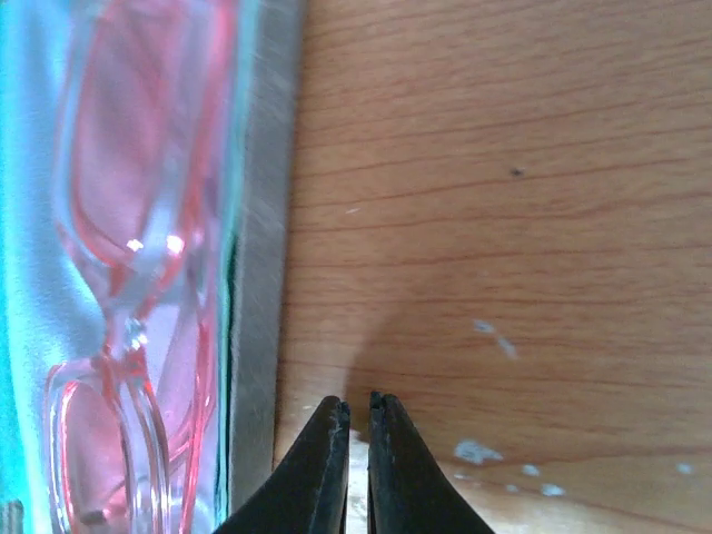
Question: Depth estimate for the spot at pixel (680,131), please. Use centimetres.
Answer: 7.5 cm

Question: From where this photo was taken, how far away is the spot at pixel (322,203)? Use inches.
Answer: 3.8 in

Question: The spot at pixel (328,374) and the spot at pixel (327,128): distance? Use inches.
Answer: 2.2 in

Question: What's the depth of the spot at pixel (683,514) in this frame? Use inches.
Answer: 3.2 in

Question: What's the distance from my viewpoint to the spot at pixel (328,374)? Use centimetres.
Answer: 10.0 cm

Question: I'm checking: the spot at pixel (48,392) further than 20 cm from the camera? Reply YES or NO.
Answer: NO

